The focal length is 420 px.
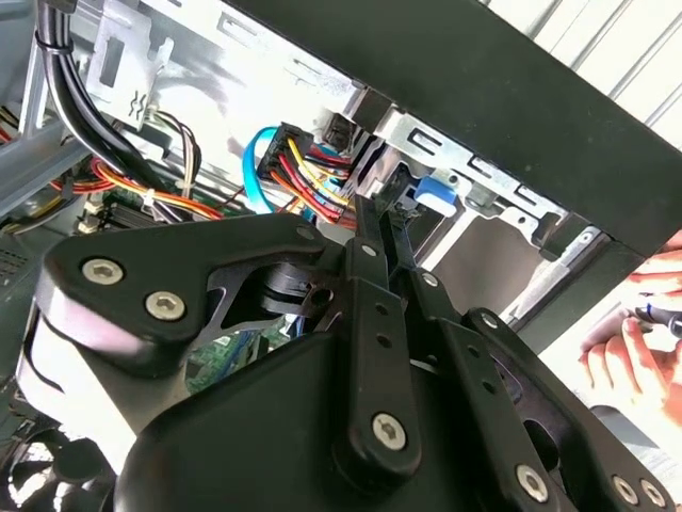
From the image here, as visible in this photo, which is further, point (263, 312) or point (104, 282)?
point (263, 312)

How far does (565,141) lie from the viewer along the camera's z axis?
14.0 centimetres

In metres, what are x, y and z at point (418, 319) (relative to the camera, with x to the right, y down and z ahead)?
(0.021, 0.017, 0.110)

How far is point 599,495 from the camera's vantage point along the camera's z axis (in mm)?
75

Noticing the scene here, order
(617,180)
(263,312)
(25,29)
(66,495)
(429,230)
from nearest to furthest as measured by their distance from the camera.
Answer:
(263,312), (617,180), (429,230), (25,29), (66,495)

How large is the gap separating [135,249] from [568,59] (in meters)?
0.312

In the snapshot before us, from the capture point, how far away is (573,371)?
44.5 centimetres

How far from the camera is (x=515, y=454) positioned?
0.069m

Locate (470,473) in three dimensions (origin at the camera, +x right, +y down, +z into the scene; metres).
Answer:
(0.022, 0.037, 0.071)

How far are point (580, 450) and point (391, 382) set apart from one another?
0.045 meters

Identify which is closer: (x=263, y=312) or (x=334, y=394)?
(x=334, y=394)

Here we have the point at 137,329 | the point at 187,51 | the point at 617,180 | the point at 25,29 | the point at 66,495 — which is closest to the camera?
the point at 137,329

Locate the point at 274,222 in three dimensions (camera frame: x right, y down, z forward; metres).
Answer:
(-0.017, -0.008, 0.109)

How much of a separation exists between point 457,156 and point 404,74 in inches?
1.40

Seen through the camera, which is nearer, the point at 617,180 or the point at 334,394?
the point at 334,394

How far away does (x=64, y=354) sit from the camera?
2.69 inches

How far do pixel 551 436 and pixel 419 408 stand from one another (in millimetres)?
36

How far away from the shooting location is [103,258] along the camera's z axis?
73 mm

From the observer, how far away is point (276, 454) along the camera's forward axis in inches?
2.36

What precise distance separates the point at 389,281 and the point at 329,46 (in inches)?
2.86

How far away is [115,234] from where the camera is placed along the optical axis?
0.258ft

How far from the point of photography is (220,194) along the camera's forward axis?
33.5 centimetres

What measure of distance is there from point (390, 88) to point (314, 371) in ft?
0.304
